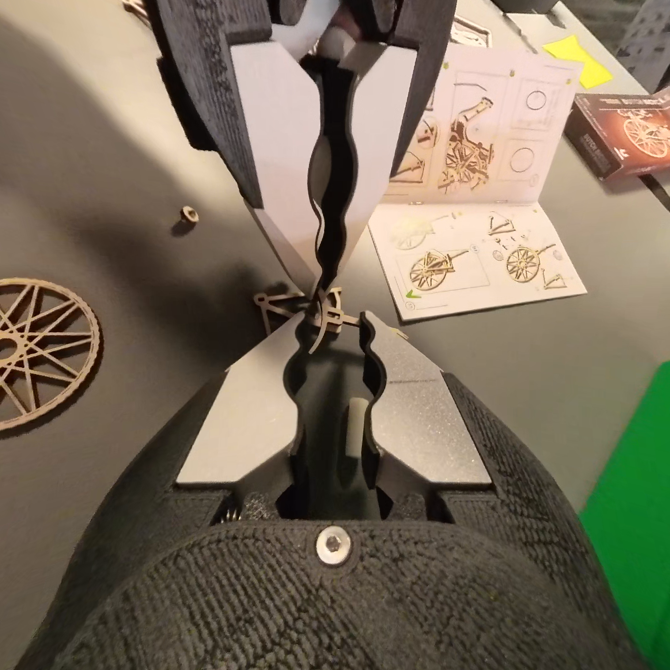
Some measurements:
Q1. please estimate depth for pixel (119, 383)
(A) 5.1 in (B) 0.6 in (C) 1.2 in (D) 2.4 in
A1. (A)

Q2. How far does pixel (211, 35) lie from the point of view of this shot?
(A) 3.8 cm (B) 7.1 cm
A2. (B)

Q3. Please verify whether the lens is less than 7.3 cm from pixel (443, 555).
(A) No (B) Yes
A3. (B)

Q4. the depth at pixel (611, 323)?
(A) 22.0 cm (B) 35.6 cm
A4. (A)

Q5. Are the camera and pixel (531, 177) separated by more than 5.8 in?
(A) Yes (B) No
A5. (A)

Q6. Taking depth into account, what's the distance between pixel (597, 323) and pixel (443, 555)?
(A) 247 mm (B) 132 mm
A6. (A)

